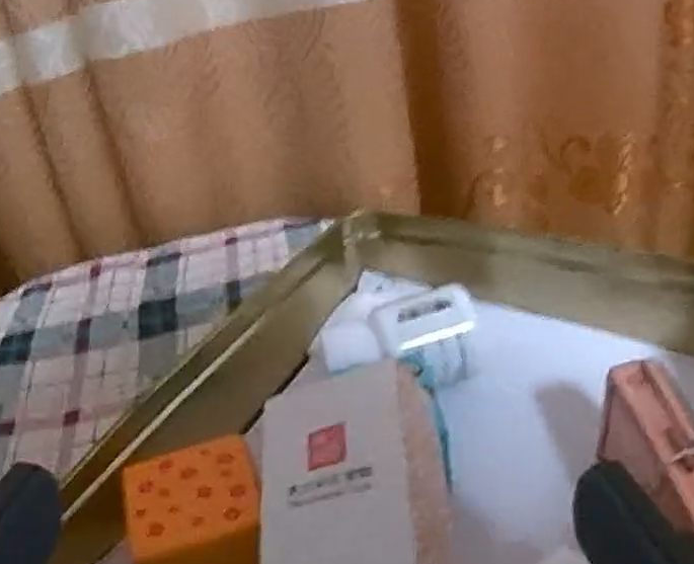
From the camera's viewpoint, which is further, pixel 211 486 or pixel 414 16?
pixel 414 16

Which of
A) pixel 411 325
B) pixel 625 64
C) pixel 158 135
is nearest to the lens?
pixel 411 325

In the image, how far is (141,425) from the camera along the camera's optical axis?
18.7 cm

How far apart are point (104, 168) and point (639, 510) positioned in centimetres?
36.5

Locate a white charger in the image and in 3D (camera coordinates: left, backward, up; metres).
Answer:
(420,314), at (-0.026, -0.217, -0.011)

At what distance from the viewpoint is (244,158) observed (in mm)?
383

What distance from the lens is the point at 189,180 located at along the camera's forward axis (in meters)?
0.377

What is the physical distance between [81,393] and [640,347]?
24.6cm

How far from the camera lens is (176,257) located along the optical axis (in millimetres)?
345

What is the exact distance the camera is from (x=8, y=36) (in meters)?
0.320

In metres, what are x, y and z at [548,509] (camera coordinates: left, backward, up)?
(-0.065, -0.181, -0.072)

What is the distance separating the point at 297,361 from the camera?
0.835 feet

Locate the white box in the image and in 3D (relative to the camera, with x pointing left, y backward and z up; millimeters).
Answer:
[344, 532], at (0, -133, -57)

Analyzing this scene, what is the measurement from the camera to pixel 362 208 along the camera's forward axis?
392 millimetres

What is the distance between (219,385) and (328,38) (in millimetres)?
212

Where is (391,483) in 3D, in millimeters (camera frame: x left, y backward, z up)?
(-10, -135, -46)

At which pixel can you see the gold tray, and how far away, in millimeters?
(537, 248), 232 millimeters

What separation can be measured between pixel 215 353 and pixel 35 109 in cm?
24.3

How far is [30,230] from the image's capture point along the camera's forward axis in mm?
390

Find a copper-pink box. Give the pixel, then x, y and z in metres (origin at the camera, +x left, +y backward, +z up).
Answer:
(679, 451), at (-0.086, -0.140, -0.043)

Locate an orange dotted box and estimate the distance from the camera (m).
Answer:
(198,516), 0.153 m

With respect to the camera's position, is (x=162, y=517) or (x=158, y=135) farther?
(x=158, y=135)
